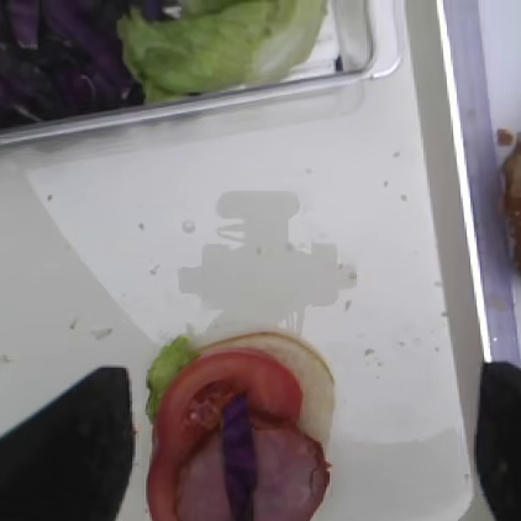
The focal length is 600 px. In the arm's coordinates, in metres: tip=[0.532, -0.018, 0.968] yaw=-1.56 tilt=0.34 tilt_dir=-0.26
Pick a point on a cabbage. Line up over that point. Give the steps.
Cabbage: at (236, 474)
Where the gripper would land: (266, 310)
Offset right in the image ≈ -0.015 m
Offset up in the image ≈ -0.065 m
Image right, in the arm's axes = (cos(yaw), sin(yaw)) = (cos(-1.56), sin(-1.56)) = (0.011, -1.000)
Image up, in the arm's axes = (-sin(yaw), cos(yaw)) = (1.000, 0.011)
Move = offset right * image right + offset up * image up = -0.015 * (0.011, -1.000) + (-0.065) * (1.000, 0.011) = (-0.065, 0.014) m
Target = tip + move = (0.532, -0.018) + (-0.065, 0.014) = (0.467, -0.004) m
Length of the move = sqrt((-0.065)^2 + 0.014^2) = 0.066 m
Lined up before moving (within 0.02 m)? 0.066 >= 0.02, so no
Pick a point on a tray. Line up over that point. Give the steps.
Tray: at (424, 409)
Where the gripper would land: (266, 310)
Offset right in the image ≈ 0.077 m
Offset up in the image ≈ -0.050 m
Image right, in the arm's axes = (cos(yaw), sin(yaw)) = (cos(-1.56), sin(-1.56)) = (0.011, -1.000)
Image up, in the arm's axes = (-sin(yaw), cos(yaw)) = (1.000, 0.011)
Move = offset right * image right + offset up * image up = 0.077 * (0.011, -1.000) + (-0.050) * (1.000, 0.011) = (-0.049, -0.078) m
Target = tip + move = (0.532, -0.018) + (-0.049, -0.078) = (0.483, -0.096) m
Length of the move = sqrt((-0.049)^2 + (-0.078)^2) = 0.092 m
Lined up before moving (within 0.02 m)? 0.092 >= 0.02, so no
